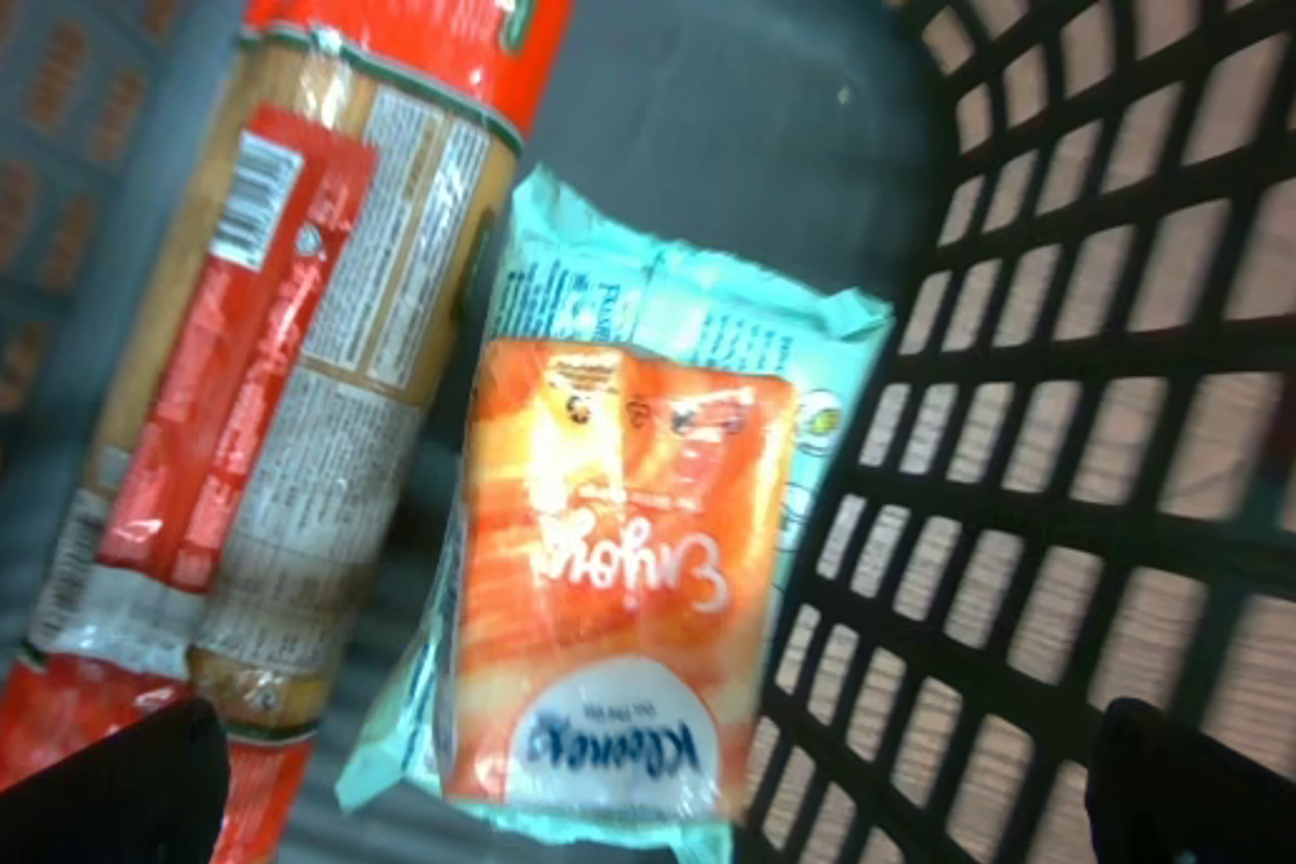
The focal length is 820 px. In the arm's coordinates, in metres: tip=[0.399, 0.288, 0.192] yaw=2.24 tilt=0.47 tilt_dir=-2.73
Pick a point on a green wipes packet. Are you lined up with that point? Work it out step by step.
Green wipes packet: pixel (599, 285)
Spot straight below the gripper: (608, 662)
Offset right in the picture ≈ 0.000 m
Offset up in the picture ≈ 0.066 m
Picture right, in the arm's axes = (cos(yaw), sin(yaw)) = (cos(2.24), sin(2.24)) = (-0.620, 0.784)
Picture up, in the arm's axes = (-sin(yaw), cos(yaw)) = (-0.784, -0.620)
Move = offset right × picture right + offset up × picture up = 0.000 × (-0.620, 0.784) + 0.066 × (-0.784, -0.620) = (-0.052, -0.041) m
New position = tip + move = (0.399, 0.288) + (-0.052, -0.041) = (0.347, 0.247) m
Distance to move = √((-0.052)² + (-0.041)²) = 0.066 m
Lined up (within 0.02 m)? 0.066 ≥ 0.02, so no
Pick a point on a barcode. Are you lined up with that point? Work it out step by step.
Barcode: pixel (270, 164)
Spot straight below the gripper: (608, 662)
Offset right in the picture ≈ -0.081 m
Offset up in the picture ≈ 0.109 m
Picture right, in the arm's axes = (cos(yaw), sin(yaw)) = (cos(2.24), sin(2.24)) = (-0.620, 0.784)
Picture up, in the arm's axes = (-sin(yaw), cos(yaw)) = (-0.784, -0.620)
Move = offset right × picture right + offset up × picture up = -0.081 × (-0.620, 0.784) + 0.109 × (-0.784, -0.620) = (-0.035, -0.131) m
New position = tip + move = (0.399, 0.288) + (-0.035, -0.131) = (0.364, 0.157) m
Distance to move = √((-0.035)² + (-0.131)²) = 0.136 m
Lined up (within 0.02 m)? 0.136 ≥ 0.02, so no
